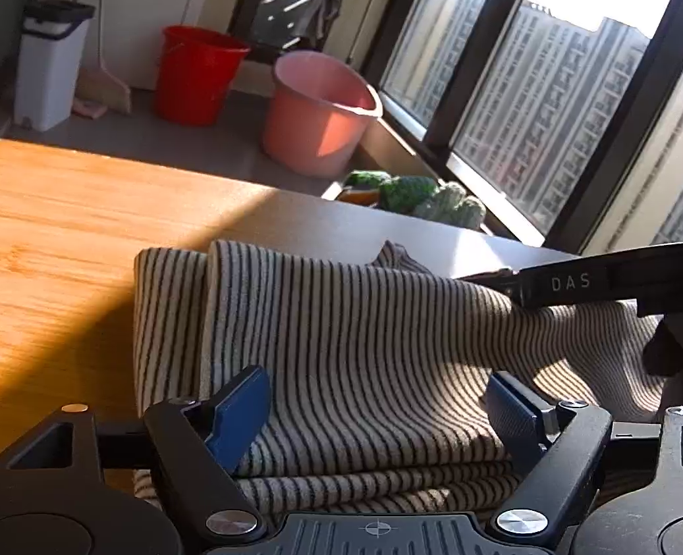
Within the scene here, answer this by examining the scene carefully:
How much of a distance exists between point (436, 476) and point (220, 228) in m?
0.18

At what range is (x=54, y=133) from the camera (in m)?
1.33

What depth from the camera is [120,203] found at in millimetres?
251

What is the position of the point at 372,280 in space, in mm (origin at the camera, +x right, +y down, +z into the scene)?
(10, 1, 162)

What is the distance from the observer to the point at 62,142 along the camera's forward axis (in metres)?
1.31

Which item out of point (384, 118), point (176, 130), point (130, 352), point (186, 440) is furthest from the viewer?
point (384, 118)

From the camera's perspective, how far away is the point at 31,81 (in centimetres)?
120.3

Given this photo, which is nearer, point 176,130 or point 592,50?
point 592,50

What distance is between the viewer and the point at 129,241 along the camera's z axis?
230 millimetres

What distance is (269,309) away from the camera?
149 mm

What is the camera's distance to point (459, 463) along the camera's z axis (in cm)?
14.5

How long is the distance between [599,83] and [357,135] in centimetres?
87.3

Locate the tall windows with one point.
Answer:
(559,103)

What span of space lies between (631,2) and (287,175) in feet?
4.00

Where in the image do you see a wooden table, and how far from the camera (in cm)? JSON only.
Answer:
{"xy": [11, 247], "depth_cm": 19.2}

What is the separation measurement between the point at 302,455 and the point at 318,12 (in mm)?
2115

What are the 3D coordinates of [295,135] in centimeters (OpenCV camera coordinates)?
(-16.2, -48.3, 163.8)

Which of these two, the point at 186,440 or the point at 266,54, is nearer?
the point at 186,440

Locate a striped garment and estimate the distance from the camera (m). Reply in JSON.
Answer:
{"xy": [375, 326], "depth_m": 0.159}

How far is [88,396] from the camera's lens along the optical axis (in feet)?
0.50
